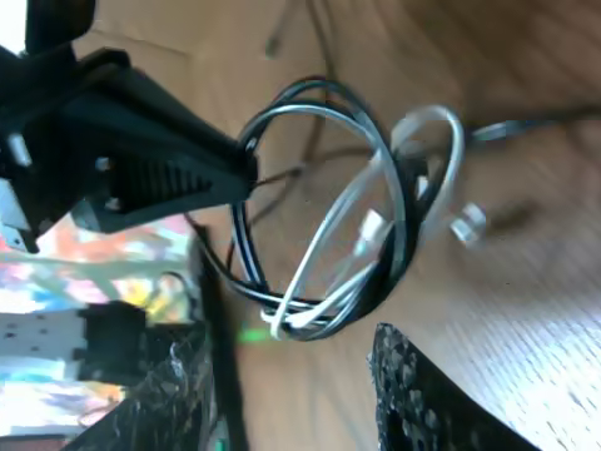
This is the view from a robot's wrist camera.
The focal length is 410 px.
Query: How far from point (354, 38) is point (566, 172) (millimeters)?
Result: About 198 millimeters apart.
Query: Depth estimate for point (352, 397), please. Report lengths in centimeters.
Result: About 26.6 centimeters.
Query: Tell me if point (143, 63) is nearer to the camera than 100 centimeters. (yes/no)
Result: yes
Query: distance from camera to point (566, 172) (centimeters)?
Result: Approximately 16.0 centimeters.
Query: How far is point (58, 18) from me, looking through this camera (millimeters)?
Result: Close to 152 millimeters.
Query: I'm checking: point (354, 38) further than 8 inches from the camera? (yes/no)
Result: yes
